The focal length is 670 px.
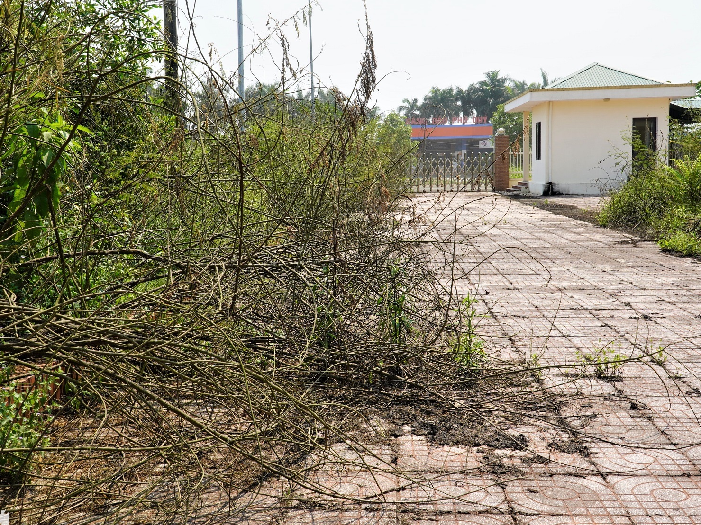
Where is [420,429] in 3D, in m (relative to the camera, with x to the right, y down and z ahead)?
(0.37, 0.87, 3.54)

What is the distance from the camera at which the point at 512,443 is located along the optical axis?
3.36 meters

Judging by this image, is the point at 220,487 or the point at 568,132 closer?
the point at 220,487

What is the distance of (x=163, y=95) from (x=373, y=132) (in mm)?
9997

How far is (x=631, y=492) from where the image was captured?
9.33 ft

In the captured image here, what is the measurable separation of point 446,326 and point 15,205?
9.16 feet

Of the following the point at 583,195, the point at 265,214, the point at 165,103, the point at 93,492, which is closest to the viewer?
the point at 93,492

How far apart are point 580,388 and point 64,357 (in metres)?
3.07

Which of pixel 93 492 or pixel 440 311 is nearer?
pixel 93 492

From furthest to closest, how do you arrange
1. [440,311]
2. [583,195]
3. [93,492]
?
[583,195] → [440,311] → [93,492]

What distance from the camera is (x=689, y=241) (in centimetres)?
1032

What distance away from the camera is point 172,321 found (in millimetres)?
2958

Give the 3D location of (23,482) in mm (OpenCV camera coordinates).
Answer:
(-1076, 723, 2200)

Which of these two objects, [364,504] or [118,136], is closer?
[364,504]

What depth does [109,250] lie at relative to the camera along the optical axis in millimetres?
3199

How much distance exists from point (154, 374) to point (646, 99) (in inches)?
940

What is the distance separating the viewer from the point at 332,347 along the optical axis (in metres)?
4.09

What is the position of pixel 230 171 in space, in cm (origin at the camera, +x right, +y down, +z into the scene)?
(-83, -63, 460)

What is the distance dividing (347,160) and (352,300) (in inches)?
154

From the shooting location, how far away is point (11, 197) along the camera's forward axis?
135 inches

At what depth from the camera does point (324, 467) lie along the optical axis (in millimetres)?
3078

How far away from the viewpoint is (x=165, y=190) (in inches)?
171

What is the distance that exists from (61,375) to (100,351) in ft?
0.55
